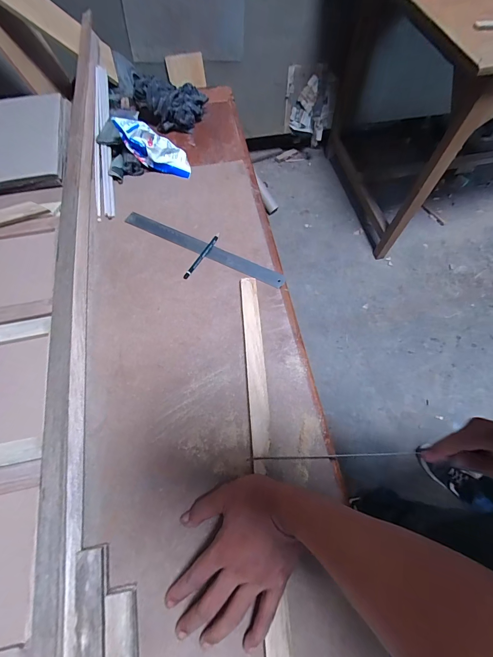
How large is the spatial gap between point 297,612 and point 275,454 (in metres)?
0.162

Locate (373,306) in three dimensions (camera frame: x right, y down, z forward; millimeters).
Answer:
(575, -100, 1370)

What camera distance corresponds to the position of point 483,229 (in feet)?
5.277

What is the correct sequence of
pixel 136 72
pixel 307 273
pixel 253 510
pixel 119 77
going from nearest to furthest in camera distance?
pixel 253 510, pixel 119 77, pixel 136 72, pixel 307 273

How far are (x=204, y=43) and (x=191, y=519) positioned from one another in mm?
1667

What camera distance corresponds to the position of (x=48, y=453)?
373 mm

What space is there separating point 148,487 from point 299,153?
6.172 ft

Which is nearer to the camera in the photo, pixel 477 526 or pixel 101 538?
pixel 101 538

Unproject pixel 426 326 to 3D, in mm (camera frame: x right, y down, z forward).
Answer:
(799, -10, 1344)

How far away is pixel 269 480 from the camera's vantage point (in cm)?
36.5

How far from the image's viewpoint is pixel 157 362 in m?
0.463

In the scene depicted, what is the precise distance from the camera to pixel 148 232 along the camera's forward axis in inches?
22.52

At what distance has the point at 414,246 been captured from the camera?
1532 millimetres

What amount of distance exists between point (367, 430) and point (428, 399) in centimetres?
28.9

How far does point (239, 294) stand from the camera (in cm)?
51.1

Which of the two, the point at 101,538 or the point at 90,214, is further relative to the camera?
the point at 90,214

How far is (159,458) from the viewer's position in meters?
0.407

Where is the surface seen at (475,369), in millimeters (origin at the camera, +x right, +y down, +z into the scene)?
(956, 172, 1266)

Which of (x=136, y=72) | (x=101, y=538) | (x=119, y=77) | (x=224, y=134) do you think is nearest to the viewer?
(x=101, y=538)

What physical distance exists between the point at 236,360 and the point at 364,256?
4.137 ft

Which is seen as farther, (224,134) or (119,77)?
(119,77)

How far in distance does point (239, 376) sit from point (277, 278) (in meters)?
0.187

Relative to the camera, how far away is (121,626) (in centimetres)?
31.8
